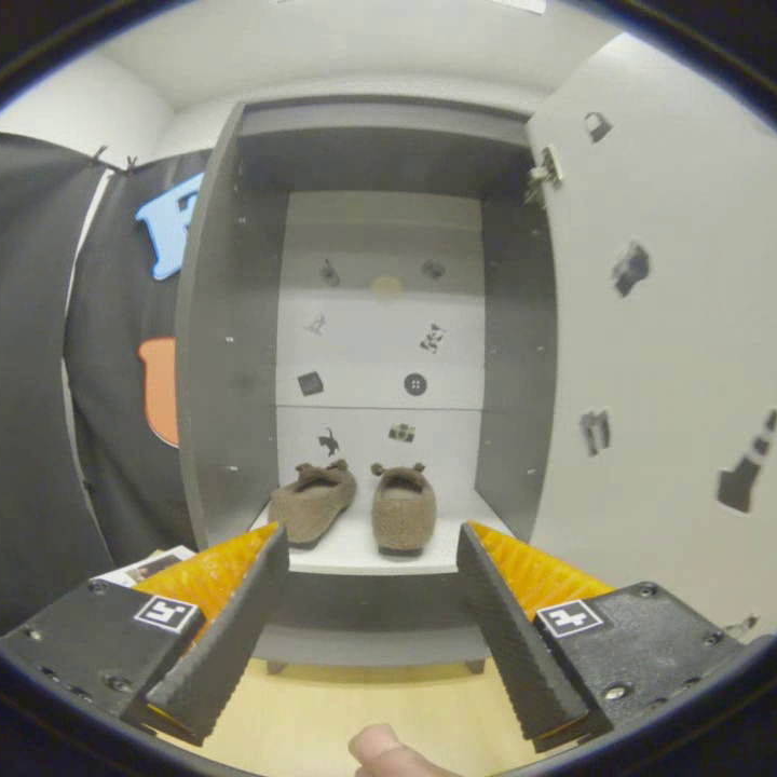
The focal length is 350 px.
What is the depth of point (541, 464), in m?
0.35
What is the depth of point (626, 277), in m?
0.20
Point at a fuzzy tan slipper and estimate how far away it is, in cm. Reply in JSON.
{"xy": [404, 498], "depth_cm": 38.8}
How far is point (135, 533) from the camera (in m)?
0.79
